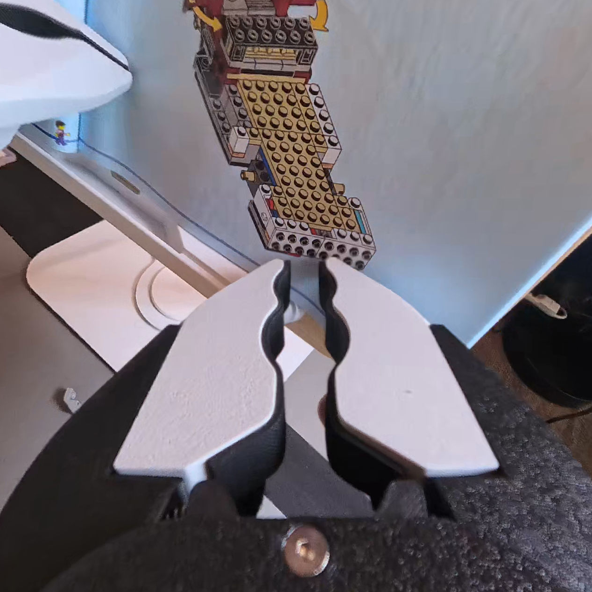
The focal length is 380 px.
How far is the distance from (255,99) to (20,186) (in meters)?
0.34

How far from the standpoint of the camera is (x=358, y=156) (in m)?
0.11

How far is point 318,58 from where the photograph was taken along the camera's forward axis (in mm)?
111

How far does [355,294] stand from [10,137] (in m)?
0.14

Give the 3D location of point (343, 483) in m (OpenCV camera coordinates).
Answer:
(0.036, 0.139, 0.280)

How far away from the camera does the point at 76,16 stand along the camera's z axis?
0.476 ft

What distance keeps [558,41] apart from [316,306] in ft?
0.33

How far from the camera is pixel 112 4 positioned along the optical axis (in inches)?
5.52

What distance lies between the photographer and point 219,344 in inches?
3.55

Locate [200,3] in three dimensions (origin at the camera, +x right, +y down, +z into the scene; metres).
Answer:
(-0.032, -0.098, 0.124)

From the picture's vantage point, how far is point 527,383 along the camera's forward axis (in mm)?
1300

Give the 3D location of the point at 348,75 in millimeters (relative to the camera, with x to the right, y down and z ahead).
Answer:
(16, -64, 107)

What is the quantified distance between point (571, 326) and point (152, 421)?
1700 millimetres

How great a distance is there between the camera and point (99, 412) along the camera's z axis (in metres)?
0.07

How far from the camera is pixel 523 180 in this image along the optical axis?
3.76 inches

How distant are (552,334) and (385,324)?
1.58m

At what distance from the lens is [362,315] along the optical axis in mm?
99
